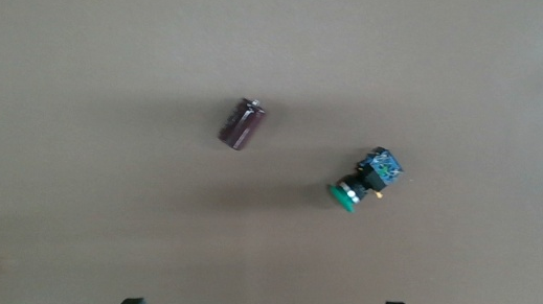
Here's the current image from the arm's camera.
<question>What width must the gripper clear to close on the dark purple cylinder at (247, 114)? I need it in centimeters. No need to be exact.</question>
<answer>3 cm.</answer>
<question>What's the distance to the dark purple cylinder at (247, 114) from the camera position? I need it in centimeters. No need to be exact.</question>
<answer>43 cm.</answer>
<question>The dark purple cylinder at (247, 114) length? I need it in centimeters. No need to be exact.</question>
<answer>6 cm.</answer>
